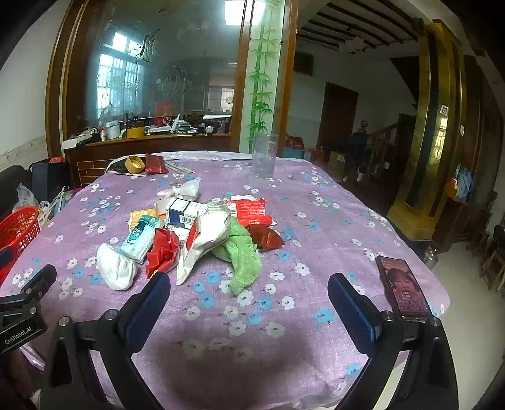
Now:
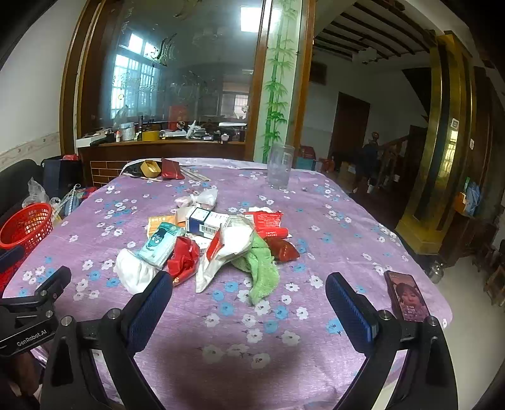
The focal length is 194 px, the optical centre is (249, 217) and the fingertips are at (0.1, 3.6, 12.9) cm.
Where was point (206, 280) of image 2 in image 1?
[186, 271]
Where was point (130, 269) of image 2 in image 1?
[109, 263]
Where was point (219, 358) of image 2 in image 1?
[200, 353]
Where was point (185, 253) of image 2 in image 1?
[164, 244]
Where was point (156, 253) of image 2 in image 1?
[136, 246]
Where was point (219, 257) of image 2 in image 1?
[196, 246]
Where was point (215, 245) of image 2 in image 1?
[193, 234]
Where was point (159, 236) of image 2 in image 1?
[139, 229]
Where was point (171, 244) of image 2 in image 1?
[150, 236]
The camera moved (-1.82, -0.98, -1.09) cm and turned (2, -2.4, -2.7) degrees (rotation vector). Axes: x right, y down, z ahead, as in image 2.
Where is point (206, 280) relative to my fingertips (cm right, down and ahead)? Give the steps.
Same point in image 1: (186, 271)
Lens distortion: too large to triangulate
Depth by eye: about 25.3 cm
Right of the camera: about -5.9 cm
Down from the camera: about 8.7 cm
Offset = (right, down, depth) - fingertips = (-5.9, 8.7, 25.3) - (0.1, 3.6, 12.9) = (-6.0, 5.1, 12.4) cm
Would closing now pinch that exact spot? no
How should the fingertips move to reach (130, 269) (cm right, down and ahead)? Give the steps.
Same point in image 1: (109, 263)
Lens distortion: too large to triangulate
Depth by eye: about 21.2 cm
Right of the camera: about -15.5 cm
Down from the camera: about 6.7 cm
Offset = (right, down, depth) - fingertips = (-15.5, 6.7, 21.2) - (0.1, 3.6, 12.9) = (-15.6, 3.1, 8.3) cm
Would closing now pinch that exact spot? no
